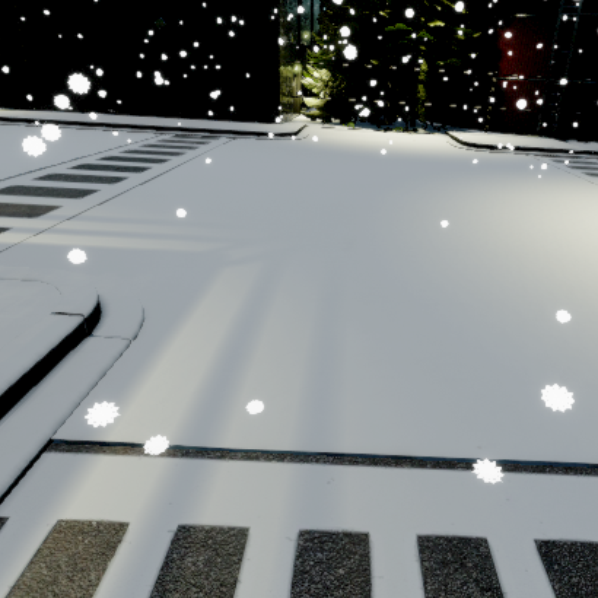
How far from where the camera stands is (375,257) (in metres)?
6.91

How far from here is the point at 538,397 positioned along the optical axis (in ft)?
12.7

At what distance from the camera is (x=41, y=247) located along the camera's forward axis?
7132 millimetres

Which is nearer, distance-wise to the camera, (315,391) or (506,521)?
(506,521)

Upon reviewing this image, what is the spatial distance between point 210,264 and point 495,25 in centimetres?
2555

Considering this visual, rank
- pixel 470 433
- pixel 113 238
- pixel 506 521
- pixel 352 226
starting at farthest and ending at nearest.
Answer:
pixel 352 226, pixel 113 238, pixel 470 433, pixel 506 521

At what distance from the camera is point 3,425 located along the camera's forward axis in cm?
361

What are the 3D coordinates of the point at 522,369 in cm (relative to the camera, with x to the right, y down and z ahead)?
(213, 66, 425)

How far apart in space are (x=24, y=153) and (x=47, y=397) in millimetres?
12817

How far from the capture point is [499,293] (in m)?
5.77

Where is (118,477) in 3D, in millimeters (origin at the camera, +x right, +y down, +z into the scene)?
(-1143, 1145, 3294)

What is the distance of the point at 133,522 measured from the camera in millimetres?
2982

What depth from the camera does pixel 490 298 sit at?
5658 mm

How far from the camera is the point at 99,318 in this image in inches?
198

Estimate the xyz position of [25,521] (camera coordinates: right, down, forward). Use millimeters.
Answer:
(-1557, 1273, 3025)

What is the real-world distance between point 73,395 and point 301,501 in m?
2.00

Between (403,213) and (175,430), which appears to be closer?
(175,430)

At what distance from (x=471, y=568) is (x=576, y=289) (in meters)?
4.61

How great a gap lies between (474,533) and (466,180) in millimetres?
11595

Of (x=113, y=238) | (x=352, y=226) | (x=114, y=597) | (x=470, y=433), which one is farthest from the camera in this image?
(x=352, y=226)

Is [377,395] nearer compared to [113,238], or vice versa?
[377,395]

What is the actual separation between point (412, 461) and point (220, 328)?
7.96 feet

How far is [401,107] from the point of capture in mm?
24131
